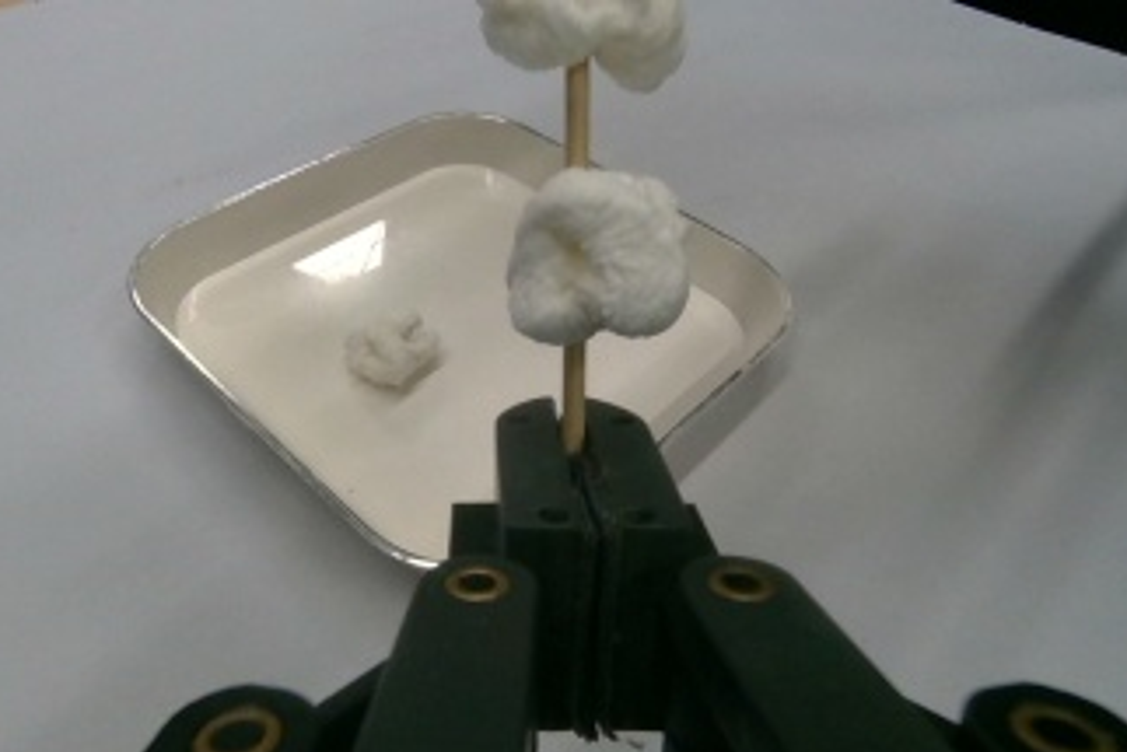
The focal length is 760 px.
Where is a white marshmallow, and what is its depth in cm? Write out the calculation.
Position in the image: (390, 344)
Edge pixels: (352, 373), (433, 332)
Size in the image = √((433 - 352)² + (373 - 332)²) = 91 px
Physical size ≈ 2.5 cm
Depth = focal length × physical size / size in the image = 760 × 2.5 / 91 = 20.9 cm
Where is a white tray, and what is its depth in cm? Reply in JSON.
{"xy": [369, 236], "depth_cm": 25.4}
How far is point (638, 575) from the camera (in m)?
0.08
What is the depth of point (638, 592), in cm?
7.7
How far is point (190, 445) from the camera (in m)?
0.20
